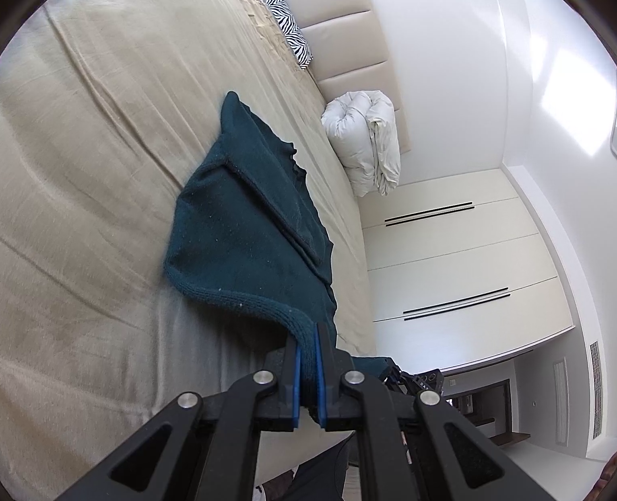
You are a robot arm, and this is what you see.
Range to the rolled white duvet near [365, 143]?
131.2 centimeters
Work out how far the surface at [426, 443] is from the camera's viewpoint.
4.8 centimeters
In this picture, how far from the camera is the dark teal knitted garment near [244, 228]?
30.6 centimeters
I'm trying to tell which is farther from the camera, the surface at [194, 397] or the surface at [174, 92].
The surface at [174, 92]
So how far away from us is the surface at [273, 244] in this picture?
37.7 centimeters
